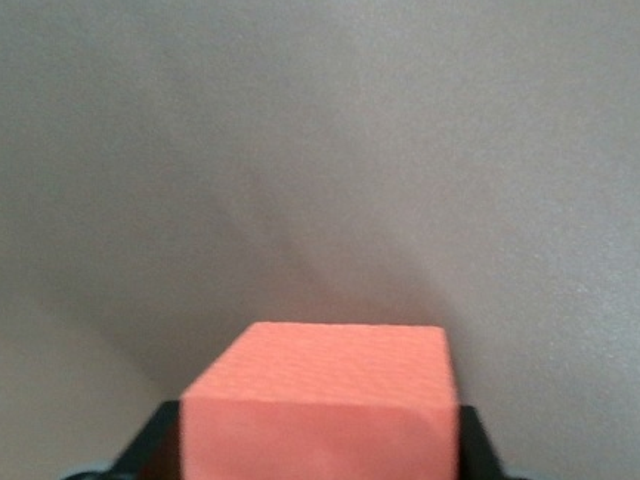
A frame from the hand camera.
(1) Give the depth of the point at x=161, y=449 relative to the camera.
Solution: 5.4 in
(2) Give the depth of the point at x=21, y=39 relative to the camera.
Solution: 7.2 in
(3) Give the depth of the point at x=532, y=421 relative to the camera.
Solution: 6.8 in
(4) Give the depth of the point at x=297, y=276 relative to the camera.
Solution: 7.0 in
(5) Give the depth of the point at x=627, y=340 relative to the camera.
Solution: 6.5 in
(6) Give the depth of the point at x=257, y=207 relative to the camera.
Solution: 7.0 in
